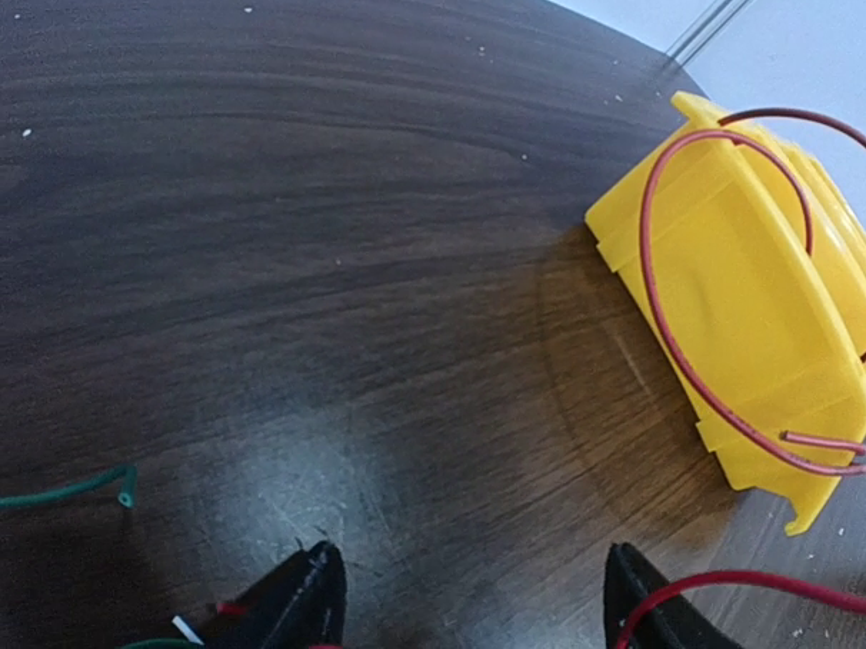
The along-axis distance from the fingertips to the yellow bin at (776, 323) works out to 7.8 cm.
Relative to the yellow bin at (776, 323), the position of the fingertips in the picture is lower.
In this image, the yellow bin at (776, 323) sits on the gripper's right.
